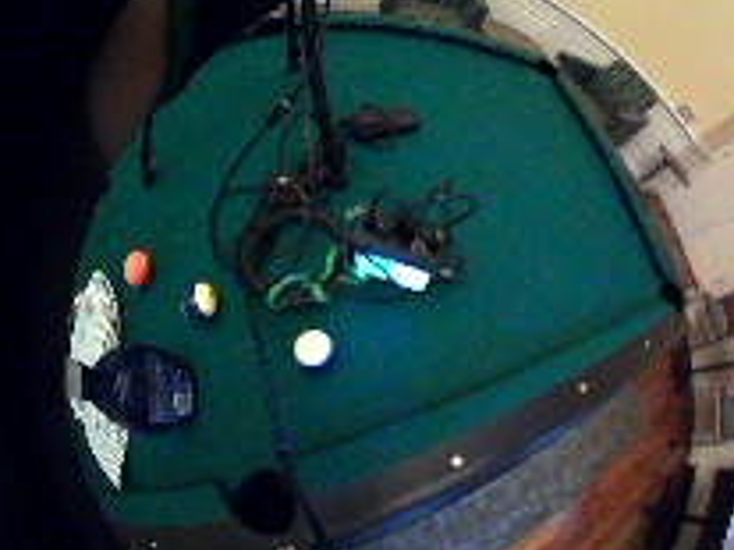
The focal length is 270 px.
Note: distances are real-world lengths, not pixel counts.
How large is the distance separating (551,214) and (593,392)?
0.43 meters

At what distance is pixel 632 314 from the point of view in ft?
1.49

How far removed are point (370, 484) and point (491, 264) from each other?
17.14 inches

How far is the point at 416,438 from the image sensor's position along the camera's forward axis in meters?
0.33

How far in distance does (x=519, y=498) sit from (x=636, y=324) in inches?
56.09

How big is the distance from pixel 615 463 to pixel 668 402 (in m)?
0.95

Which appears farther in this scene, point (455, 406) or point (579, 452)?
point (579, 452)

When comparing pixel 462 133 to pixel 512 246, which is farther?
pixel 462 133

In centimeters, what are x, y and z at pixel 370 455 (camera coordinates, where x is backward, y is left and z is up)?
(-32.4, 0.9, -24.4)

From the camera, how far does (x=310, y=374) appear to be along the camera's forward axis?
0.40 metres

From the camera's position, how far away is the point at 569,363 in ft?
1.24

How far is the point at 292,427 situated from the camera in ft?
1.19

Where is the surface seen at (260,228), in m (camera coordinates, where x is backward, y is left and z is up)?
(-0.449, 0.180, 0.076)

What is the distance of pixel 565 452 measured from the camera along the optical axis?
1173mm

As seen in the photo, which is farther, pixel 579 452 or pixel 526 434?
pixel 579 452

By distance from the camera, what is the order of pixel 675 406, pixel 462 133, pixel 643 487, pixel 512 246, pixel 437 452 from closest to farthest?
pixel 437 452 < pixel 512 246 < pixel 462 133 < pixel 643 487 < pixel 675 406

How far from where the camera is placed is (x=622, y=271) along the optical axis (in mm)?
500

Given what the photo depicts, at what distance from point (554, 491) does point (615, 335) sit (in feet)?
5.06

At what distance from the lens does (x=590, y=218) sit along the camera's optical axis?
0.55 meters

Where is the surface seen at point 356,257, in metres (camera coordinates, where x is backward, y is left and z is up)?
(-0.418, 0.017, 0.027)

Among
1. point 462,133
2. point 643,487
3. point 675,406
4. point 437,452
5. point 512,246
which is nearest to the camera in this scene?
point 437,452

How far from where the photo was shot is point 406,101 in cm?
64.0

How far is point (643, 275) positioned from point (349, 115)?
0.92 metres
